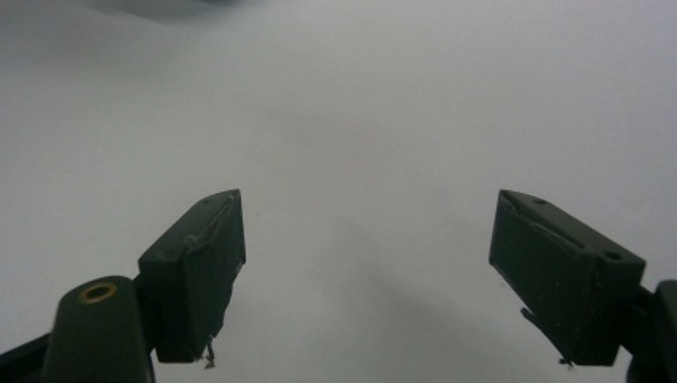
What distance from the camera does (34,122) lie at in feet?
0.577

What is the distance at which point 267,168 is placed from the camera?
0.165 meters

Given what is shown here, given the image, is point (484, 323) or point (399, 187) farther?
point (399, 187)

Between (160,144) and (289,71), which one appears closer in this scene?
(160,144)

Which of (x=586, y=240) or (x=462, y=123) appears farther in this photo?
(x=462, y=123)

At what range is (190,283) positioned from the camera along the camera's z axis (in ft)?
0.222

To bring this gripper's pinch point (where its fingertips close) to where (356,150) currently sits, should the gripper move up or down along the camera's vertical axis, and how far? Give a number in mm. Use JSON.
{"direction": "up", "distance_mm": 27}

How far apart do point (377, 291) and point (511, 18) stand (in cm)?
21.7

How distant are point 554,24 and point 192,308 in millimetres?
283

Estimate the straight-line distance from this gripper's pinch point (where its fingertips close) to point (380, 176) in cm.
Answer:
5.6

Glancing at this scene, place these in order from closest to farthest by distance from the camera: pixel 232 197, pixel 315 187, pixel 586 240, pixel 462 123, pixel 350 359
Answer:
pixel 586 240, pixel 232 197, pixel 350 359, pixel 315 187, pixel 462 123

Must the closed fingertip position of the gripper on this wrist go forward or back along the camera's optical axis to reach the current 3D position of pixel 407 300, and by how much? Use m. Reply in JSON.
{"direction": "forward", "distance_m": 0.023}

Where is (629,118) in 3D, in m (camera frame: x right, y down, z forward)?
(0.163, -0.040, 0.192)

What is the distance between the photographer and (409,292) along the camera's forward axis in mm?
137

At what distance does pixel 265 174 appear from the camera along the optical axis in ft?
0.536

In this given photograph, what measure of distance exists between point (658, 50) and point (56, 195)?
35.6 cm

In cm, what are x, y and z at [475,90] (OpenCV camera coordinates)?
(7.9, -5.8, 19.9)

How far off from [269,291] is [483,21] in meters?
0.224

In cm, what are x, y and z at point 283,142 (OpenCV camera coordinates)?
(-2.7, -2.4, 17.3)

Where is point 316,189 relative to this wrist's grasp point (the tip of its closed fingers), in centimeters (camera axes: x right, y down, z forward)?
(-1.8, -0.7, 4.8)

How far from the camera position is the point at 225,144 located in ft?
0.564

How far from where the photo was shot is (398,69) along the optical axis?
0.676 feet

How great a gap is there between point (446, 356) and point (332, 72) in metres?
0.156

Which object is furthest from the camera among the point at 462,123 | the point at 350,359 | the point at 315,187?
the point at 462,123

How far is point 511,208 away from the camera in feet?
0.278

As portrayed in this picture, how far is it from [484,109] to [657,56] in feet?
0.442

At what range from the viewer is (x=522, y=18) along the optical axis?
0.788 feet
